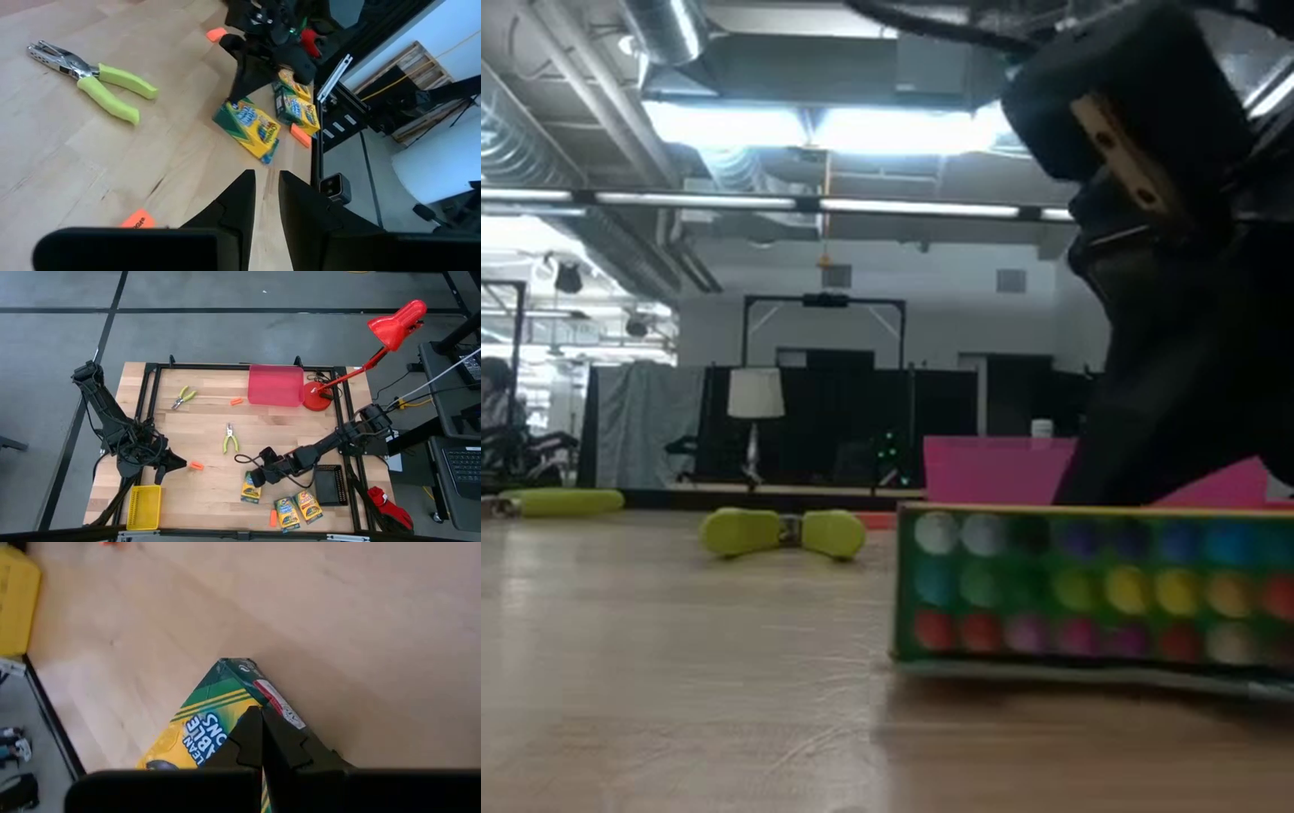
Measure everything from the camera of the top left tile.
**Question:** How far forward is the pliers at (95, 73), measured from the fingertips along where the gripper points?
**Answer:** About 19.3cm.

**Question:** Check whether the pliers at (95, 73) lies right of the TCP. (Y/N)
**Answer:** N

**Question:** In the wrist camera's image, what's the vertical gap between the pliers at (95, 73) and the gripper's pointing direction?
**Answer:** Target offset 3.0cm up.

